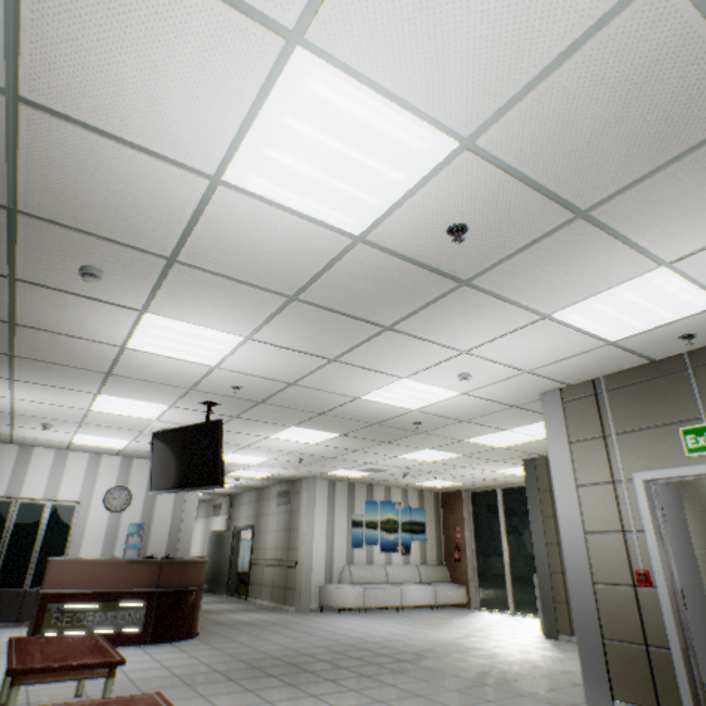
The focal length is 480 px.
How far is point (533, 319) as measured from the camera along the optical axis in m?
4.29

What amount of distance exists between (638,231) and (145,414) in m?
7.06

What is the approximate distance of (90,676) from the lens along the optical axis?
12.3 feet

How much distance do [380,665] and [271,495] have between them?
30.0 ft

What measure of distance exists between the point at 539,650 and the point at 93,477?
9.41 meters

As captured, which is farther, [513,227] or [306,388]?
[306,388]

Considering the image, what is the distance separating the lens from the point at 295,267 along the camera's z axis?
3566 millimetres

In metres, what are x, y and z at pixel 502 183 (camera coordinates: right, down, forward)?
(0.86, -0.98, 2.72)

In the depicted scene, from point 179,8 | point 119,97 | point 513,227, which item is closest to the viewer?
point 179,8

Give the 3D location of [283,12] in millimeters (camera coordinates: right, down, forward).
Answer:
(-277, -1361, 1856)

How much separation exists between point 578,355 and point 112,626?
24.7 feet

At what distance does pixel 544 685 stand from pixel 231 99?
672 centimetres

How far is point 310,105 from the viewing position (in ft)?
7.38

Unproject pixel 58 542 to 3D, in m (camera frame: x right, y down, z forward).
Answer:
(-5.80, 3.73, 9.46)

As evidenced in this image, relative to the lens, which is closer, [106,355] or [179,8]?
[179,8]

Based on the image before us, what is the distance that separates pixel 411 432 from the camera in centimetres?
834

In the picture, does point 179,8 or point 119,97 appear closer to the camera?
point 179,8

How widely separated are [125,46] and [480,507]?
14.9m

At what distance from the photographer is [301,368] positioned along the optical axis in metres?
5.55

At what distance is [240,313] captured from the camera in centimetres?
428

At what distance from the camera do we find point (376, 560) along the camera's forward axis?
13865mm

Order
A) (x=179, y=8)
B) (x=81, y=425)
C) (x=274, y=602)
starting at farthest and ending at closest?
(x=274, y=602), (x=81, y=425), (x=179, y=8)

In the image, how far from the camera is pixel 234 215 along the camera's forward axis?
9.89 ft
